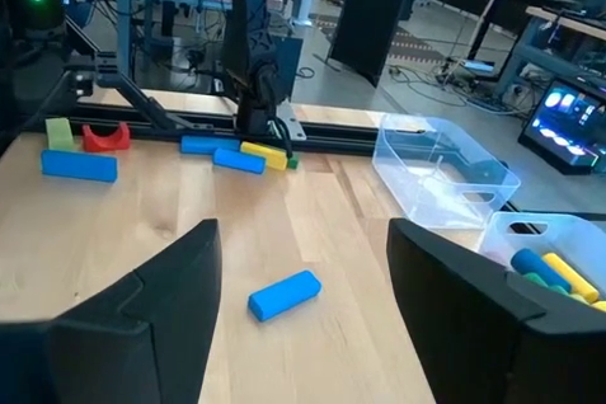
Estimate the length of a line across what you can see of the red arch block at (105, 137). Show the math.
Physical size ~ 6.2 cm
Endpoints: (82, 139), (128, 136)
Apparent size = sqrt((128 - 82)**2 + (139 - 136)**2) = 46 px
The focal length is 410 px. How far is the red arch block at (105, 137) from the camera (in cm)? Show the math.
Distance = focal length * physical size / apparent size = 410 * 6.2 / 46 = 55.3 cm
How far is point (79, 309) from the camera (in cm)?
6.2
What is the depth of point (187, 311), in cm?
7.6
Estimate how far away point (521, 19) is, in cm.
354.1
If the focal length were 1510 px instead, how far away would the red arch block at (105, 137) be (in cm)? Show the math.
Distance = focal length * physical size / apparent size = 1510 * 6.2 / 46 = 203.5 cm
